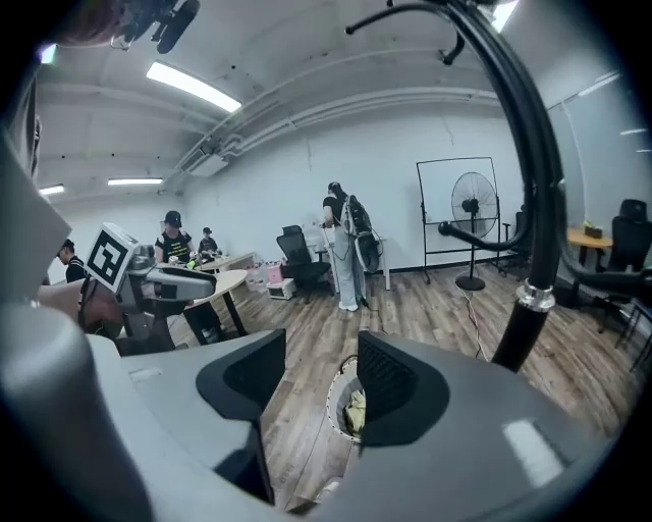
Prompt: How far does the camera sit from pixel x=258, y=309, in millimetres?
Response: In camera coordinates, pixel x=258, y=309 has a depth of 2198 millimetres.

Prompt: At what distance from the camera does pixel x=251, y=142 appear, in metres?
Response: The distance between the lens and pixel x=251, y=142 is 2.120 metres.

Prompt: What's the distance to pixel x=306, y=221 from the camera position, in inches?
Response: The estimated depth of pixel x=306, y=221 from the camera is 102.9 inches.

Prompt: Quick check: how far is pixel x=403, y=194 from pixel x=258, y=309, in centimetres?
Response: A string stretched from pixel x=403, y=194 to pixel x=258, y=309 would measure 288.5 centimetres.

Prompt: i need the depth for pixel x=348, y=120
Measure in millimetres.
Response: The camera is separated from pixel x=348, y=120 by 2070 millimetres.

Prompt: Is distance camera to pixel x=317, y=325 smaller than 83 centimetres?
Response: no

